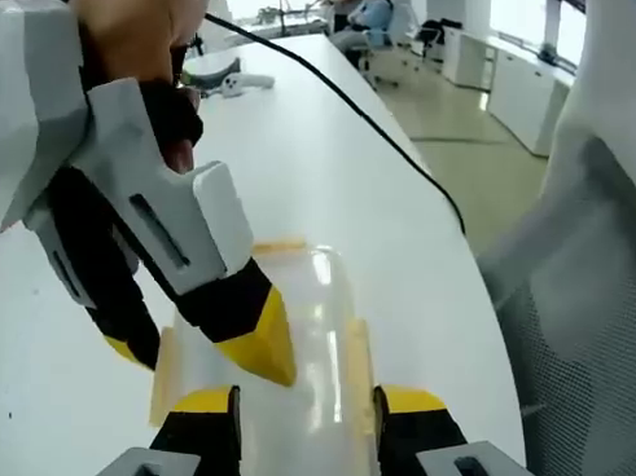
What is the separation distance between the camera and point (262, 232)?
285 millimetres

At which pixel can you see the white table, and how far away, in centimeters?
[312, 142], 39.8 centimeters

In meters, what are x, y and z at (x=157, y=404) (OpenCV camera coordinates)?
(-0.090, 0.092, 0.114)

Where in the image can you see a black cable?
[378, 131]

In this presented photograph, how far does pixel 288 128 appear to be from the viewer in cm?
43.7

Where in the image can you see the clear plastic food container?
(319, 318)

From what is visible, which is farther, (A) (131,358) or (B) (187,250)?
(A) (131,358)

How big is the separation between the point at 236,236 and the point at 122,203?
0.035 meters

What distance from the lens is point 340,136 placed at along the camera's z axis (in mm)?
407

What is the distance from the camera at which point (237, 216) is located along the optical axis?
0.248 ft

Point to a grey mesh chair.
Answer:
[610,338]

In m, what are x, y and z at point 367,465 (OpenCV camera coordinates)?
(0.036, 0.154, 0.139)

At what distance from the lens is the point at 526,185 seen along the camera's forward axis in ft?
5.047

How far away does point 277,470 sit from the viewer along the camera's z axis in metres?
0.139

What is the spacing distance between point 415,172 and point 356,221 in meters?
0.121

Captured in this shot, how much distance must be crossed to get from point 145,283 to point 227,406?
0.234 meters

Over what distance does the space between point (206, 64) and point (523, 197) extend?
6.585ft

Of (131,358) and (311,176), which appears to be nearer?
(131,358)

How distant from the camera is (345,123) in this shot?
43.6 centimetres

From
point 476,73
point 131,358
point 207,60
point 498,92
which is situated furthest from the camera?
point 476,73

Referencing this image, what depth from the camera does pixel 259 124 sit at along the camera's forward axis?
46.1cm
